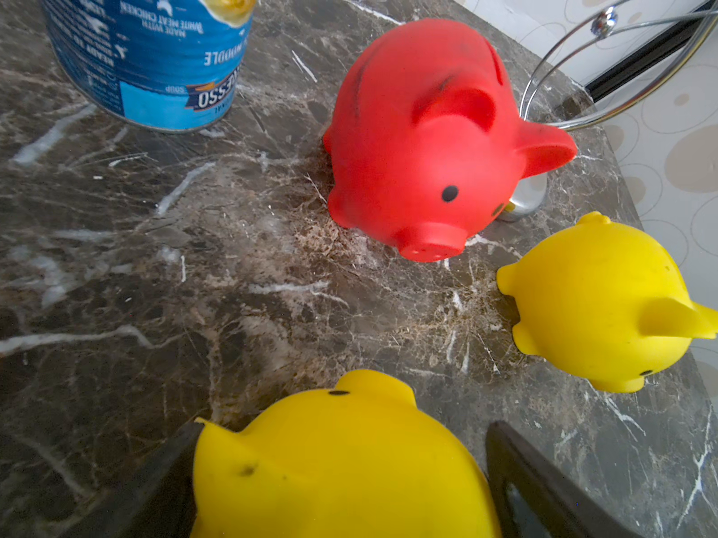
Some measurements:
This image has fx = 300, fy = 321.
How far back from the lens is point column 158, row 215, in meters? roughly 0.142m
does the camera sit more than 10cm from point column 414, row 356 yes
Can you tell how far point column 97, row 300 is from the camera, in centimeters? roughly 12.1cm
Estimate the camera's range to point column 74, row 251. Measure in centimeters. roughly 12.1cm
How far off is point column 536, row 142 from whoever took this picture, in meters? roughly 0.140m
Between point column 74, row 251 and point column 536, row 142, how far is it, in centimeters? roughly 20.6cm
